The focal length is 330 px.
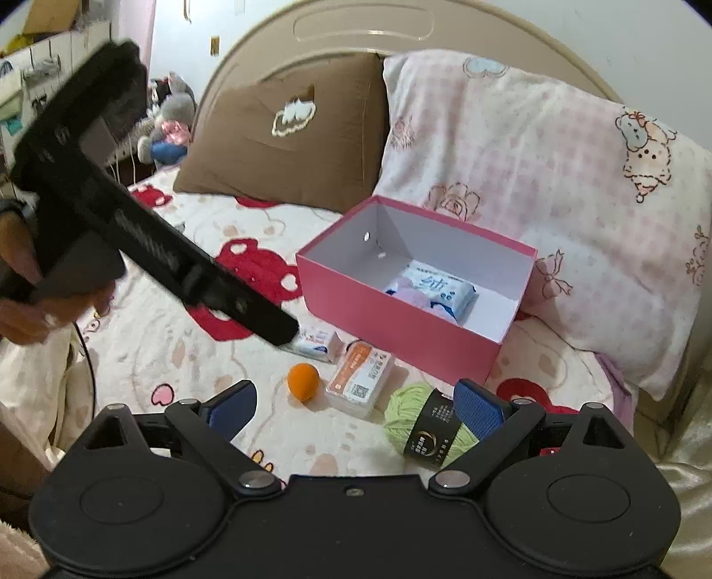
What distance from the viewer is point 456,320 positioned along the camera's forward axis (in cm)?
47.6

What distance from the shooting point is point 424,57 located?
1.565ft

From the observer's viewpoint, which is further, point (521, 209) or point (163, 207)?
point (163, 207)

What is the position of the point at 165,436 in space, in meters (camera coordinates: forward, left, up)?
(0.078, 0.054, -0.036)

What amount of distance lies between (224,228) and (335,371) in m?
0.460

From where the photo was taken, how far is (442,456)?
0.297m

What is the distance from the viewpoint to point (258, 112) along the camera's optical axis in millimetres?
747

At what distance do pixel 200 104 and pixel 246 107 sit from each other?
1.600 ft

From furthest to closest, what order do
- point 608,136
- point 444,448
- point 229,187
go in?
point 229,187
point 608,136
point 444,448

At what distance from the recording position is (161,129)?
112.7 centimetres

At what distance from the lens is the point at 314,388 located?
39.2 centimetres

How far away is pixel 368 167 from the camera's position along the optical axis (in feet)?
2.145

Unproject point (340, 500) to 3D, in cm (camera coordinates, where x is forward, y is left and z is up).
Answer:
(5.3, 0.3, -3.5)

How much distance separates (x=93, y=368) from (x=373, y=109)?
709 mm

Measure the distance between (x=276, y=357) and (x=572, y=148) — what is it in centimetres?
53.4

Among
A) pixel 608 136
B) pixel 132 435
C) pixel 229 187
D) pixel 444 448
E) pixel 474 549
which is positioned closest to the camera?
pixel 474 549

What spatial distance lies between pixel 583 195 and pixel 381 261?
36.8 centimetres

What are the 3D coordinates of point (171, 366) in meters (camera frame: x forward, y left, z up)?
(0.418, 0.264, -0.083)

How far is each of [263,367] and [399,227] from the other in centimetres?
32.7

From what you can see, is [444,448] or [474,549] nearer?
[474,549]

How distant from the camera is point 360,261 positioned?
0.591m

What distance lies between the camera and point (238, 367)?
1.417 ft

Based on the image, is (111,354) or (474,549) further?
(111,354)
